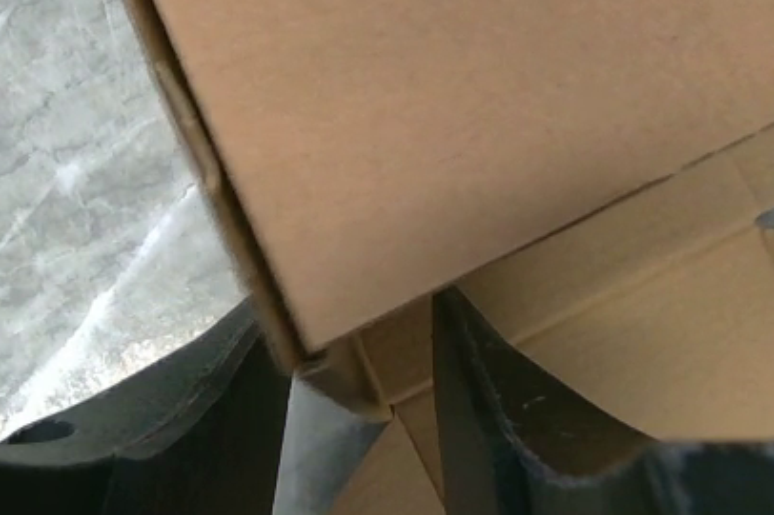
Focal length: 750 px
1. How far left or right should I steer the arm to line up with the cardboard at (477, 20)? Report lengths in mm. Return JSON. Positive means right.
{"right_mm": 16}
